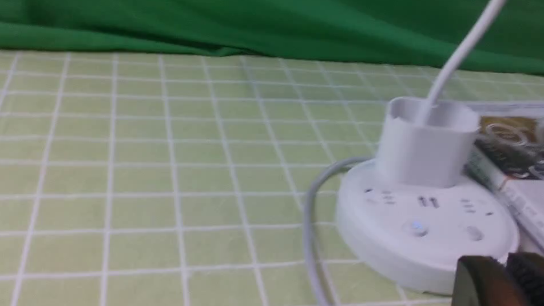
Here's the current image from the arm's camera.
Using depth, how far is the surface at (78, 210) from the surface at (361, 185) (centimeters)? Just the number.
20.8
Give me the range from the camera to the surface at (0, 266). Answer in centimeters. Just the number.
33.2
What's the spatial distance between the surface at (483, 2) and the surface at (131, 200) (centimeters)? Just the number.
52.6
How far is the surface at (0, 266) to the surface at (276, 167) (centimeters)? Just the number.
21.9
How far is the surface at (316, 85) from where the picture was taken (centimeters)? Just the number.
60.2
